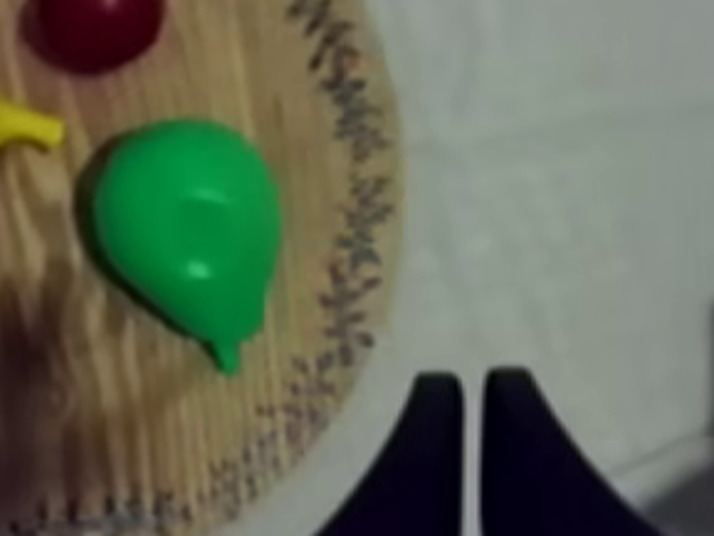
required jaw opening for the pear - 80 mm.
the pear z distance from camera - 318 mm.
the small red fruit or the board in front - The small red fruit.
